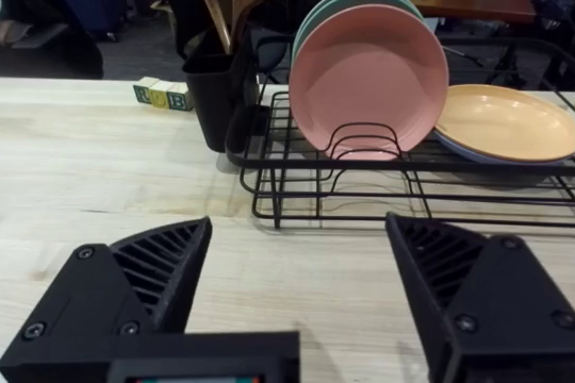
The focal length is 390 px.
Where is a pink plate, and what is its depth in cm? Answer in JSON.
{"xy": [370, 76], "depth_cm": 44.5}
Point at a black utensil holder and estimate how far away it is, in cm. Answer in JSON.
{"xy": [232, 69], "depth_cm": 38.5}
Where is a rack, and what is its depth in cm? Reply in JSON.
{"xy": [545, 205], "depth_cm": 41.6}
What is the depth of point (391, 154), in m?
0.465
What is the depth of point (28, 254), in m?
0.371
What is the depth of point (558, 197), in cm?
42.7
